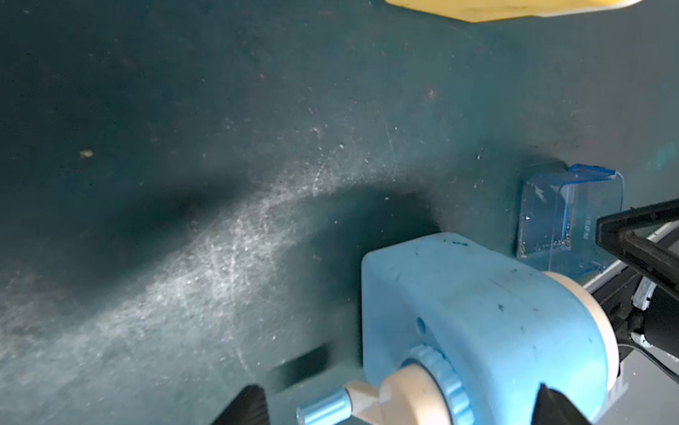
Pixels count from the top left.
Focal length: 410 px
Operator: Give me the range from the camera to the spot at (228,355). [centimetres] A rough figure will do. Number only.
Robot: 16
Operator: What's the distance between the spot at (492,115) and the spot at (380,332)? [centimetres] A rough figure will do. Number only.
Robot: 10
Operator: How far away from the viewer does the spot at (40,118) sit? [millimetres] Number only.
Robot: 115
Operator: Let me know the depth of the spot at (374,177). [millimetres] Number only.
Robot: 162
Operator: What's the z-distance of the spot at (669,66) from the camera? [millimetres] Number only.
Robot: 241
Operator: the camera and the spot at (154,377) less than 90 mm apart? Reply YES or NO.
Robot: NO
